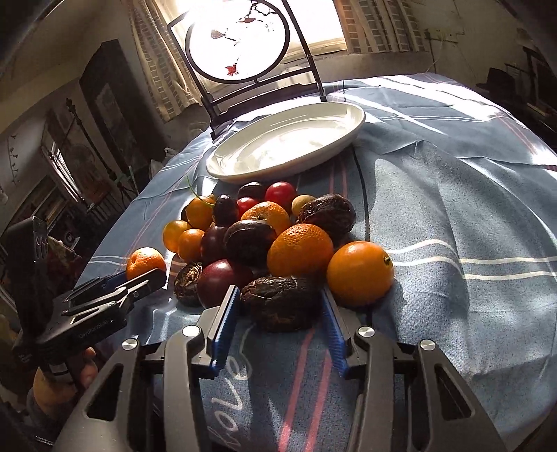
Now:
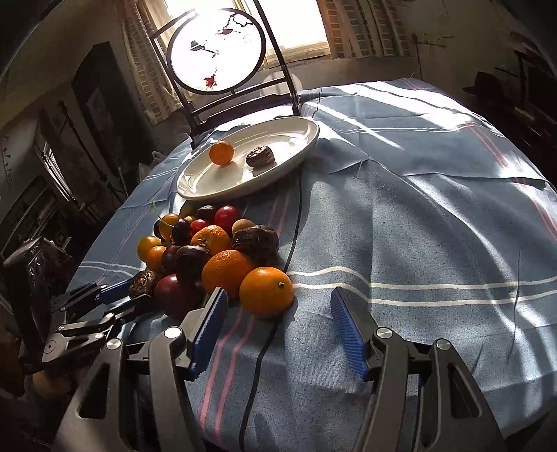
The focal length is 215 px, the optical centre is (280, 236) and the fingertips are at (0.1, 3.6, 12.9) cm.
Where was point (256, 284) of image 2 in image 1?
[354, 260]
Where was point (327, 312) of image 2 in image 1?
[438, 289]
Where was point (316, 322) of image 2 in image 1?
[431, 303]
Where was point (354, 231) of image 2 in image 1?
[433, 206]
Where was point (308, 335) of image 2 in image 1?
[426, 319]
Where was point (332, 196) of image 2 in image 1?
[401, 172]
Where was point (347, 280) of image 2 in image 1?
[447, 254]
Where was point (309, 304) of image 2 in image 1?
[415, 283]
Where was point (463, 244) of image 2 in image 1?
[525, 220]
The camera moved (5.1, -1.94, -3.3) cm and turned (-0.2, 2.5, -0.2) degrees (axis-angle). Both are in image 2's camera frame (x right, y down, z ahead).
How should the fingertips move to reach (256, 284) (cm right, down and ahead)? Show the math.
In image 1: (354, 260)
Lens distortion: small
Corrected for the turn = (354, 260) rotated by (0.2, -2.5, 0.2) degrees = (344, 259)
Disparity in x = 344 - 256 = 88 px
Pixels from centre = 344 - 280 = 64 px
Depth = (focal length · move right - pixels from centre · move ahead) / disparity = (215 · 5.1 - 64 · (-3.3)) / 88 = (1096.5 - (-211.2)) / 88 = 1307.7 / 88 = 14.9 cm
Right of the camera = (x - centre x) · depth / focal length = (256 - 280) · 14.9 / 215 = -1.7 cm
Down from the camera = (y - centre y) · depth / focal length = (284 - 236) · 14.9 / 215 = 3.3 cm
From the fingertips = (right, down, depth) - fingertips = (-1.7, 3.3, 14.9) - (0.1, 3.6, 12.9) = (-1.8, -0.3, 2.0) cm
Would closing now pinch that exact spot? no
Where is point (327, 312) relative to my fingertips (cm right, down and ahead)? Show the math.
In image 1: (438, 289)
Lens distortion: too large to triangulate
Depth ≈ 12.5 cm
Right of the camera ≈ 2.9 cm
Down from the camera ≈ 4.7 cm
From the fingertips = (right, down, depth) - fingertips = (2.9, 4.7, 12.5) - (0.1, 3.6, 12.9) = (2.8, 1.1, -0.4) cm
Would closing now pinch that exact spot? maybe
